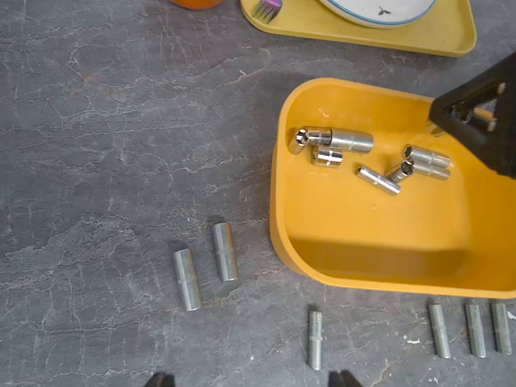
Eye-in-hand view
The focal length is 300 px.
Q1. In a horizontally flipped copy of this photo, is the fork seen at x=269, y=7 to the right or left of the shiny socket seen at x=369, y=175?
A1. right

Q2. Mirror the photo across its vertical centre line. From the fork seen at x=269, y=7, which way is the shiny socket seen at x=369, y=175 now, left or right?
A2. left

